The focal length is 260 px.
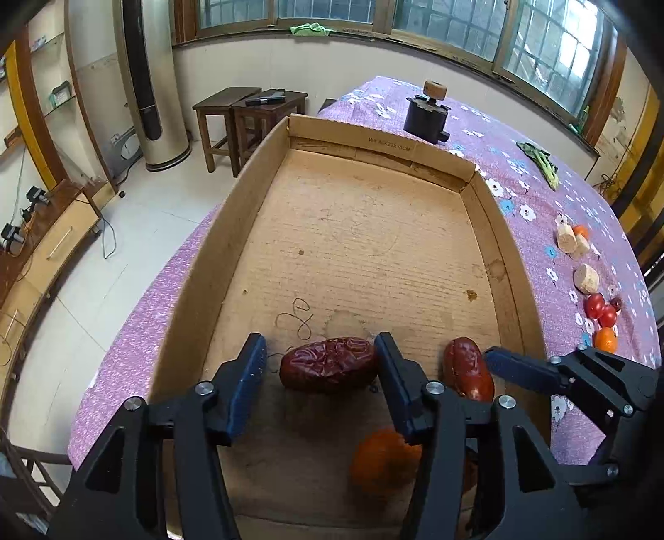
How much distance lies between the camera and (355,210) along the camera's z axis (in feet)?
0.637

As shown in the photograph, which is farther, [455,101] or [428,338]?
[455,101]

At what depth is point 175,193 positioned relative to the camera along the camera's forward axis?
4.341 feet

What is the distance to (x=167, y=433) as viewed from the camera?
0.062m

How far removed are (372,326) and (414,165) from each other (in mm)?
180

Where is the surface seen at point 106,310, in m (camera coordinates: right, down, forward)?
(-0.990, 0.175, 0.872)

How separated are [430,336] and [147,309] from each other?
18.1 cm

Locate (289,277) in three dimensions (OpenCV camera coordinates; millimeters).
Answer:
(-18, 3, 153)

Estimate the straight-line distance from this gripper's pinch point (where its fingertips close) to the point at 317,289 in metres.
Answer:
0.032

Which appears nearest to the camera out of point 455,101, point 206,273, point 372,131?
point 206,273

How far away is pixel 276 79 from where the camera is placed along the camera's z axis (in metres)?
1.155

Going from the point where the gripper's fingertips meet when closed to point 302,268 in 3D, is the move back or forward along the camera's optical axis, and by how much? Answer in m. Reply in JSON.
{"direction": "forward", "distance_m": 0.027}

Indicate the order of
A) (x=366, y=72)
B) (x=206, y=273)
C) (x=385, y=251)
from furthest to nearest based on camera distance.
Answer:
(x=366, y=72)
(x=385, y=251)
(x=206, y=273)

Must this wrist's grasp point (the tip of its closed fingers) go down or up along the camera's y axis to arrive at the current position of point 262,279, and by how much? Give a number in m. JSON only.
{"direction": "up", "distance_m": 0.031}

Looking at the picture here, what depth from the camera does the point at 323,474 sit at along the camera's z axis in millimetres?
95

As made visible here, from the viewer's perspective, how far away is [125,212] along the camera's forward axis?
1.222 meters

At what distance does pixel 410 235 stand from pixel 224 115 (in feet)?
4.276

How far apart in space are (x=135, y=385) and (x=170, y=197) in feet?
4.981

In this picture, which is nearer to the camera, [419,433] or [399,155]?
[419,433]

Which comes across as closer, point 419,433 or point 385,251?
point 419,433

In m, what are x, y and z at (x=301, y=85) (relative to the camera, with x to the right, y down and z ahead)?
(-0.098, -1.045, 1.154)

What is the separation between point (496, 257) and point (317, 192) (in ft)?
0.523

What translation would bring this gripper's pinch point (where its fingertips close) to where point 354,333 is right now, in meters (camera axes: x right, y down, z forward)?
(0.019, -0.001, 0.008)

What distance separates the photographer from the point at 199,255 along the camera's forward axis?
113 millimetres

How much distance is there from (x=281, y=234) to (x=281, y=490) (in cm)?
15.4

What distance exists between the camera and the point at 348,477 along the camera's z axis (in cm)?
9.5

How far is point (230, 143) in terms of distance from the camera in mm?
1220
